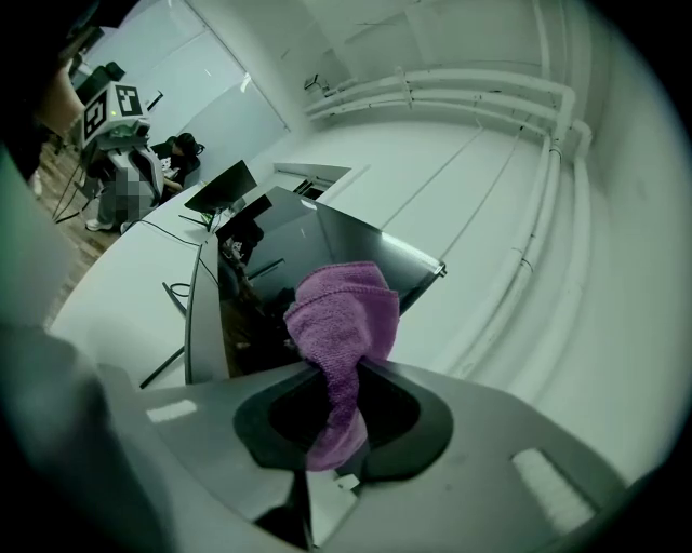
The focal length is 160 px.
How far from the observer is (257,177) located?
2424 millimetres

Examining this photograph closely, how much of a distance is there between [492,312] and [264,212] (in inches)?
27.51

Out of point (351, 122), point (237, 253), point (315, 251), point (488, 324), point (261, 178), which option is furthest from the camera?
point (261, 178)

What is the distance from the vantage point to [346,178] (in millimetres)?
1049

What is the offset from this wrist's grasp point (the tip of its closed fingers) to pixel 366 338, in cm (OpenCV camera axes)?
(2.1, -1.1, -0.2)

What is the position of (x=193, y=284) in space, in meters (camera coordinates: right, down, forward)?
(-0.370, 0.023, 0.316)

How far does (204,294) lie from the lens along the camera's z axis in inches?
10.57

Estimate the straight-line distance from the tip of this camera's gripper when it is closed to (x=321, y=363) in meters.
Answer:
0.017

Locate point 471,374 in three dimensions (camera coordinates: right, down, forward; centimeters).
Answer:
(34.1, 26.7, 33.6)

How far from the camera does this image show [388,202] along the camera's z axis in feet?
2.640

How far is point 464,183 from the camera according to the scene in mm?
662

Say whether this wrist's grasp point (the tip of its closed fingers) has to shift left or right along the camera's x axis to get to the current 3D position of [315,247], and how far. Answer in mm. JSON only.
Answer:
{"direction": "left", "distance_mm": 35}

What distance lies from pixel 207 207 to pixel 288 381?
1152mm

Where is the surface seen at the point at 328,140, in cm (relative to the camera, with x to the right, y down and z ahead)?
(-22.9, -183.3, 187.0)

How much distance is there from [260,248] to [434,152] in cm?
122.9

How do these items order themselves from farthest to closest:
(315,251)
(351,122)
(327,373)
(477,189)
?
(351,122) → (477,189) → (315,251) → (327,373)

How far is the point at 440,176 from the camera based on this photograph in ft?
2.451

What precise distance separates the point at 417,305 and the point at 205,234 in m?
1.213

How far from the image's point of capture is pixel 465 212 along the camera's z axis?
0.592 m

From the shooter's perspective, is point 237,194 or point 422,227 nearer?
point 422,227

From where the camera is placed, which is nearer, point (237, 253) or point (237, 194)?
point (237, 253)

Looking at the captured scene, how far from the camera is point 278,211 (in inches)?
14.46

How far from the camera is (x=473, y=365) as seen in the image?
346 millimetres

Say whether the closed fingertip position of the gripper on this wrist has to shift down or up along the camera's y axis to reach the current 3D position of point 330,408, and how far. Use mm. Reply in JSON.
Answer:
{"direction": "down", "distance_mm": 38}

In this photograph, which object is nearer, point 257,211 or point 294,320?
point 294,320

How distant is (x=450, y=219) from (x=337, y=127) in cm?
272.0

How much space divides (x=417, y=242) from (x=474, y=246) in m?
0.218
